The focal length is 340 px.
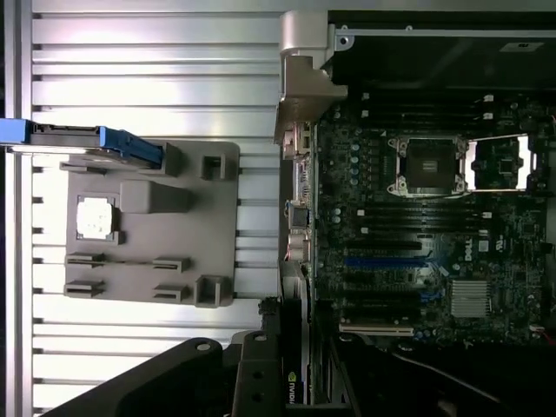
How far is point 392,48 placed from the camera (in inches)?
11.60

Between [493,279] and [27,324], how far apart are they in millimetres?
604

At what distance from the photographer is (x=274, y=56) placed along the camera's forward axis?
43.1 centimetres

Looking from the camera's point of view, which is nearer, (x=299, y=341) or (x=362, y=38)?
(x=299, y=341)

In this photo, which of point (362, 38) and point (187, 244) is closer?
point (362, 38)

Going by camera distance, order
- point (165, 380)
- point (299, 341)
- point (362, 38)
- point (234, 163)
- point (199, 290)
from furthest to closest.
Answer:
point (234, 163)
point (199, 290)
point (362, 38)
point (299, 341)
point (165, 380)

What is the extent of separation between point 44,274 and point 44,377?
14.0 centimetres

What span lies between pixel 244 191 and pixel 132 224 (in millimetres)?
150

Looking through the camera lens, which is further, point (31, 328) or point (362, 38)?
point (31, 328)

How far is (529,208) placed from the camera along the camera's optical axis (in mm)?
409

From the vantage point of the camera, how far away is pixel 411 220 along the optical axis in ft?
1.35

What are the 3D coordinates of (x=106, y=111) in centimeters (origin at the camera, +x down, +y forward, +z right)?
(-13.2, 44.4, -22.3)

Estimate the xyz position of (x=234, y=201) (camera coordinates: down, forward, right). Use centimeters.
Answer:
(-1.5, 43.4, -5.3)

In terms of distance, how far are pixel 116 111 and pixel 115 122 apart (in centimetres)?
1.5

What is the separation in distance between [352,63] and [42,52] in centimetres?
40.4

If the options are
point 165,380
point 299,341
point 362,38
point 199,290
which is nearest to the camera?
point 165,380

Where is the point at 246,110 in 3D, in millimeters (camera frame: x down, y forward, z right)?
(-130, 434, -39)

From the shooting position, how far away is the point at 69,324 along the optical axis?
452 millimetres

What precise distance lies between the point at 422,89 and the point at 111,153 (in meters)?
0.35

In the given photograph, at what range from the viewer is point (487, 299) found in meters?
0.41

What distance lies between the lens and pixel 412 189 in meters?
0.41

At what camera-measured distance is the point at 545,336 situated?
1.336 ft

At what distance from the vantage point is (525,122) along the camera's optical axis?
15.82 inches
